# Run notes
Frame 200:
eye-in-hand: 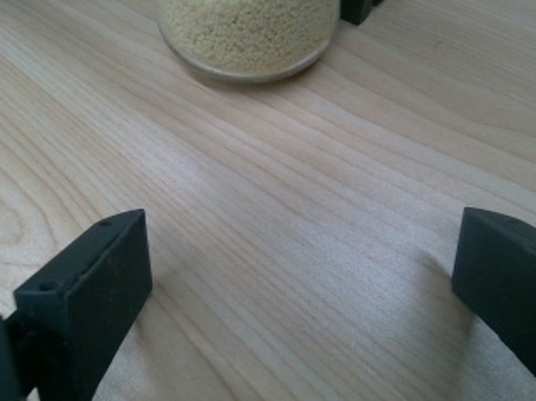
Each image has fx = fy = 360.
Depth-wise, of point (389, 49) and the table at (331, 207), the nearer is the table at (331, 207).
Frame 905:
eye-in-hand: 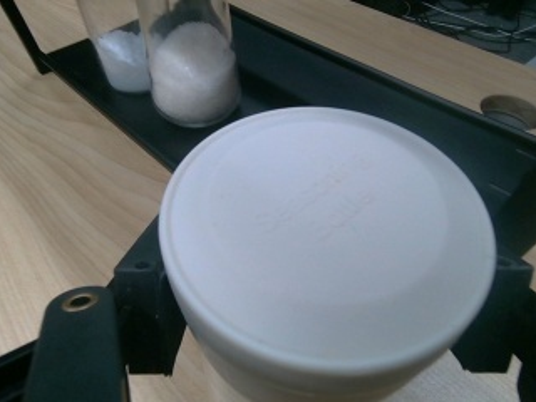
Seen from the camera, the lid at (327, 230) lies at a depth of 2.7 inches.
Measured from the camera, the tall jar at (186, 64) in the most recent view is 9.0 inches away.
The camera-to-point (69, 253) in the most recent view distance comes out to 8.3 inches.
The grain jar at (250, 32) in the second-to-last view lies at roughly 4.2 inches from the camera.
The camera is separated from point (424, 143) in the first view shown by 4.5 inches.
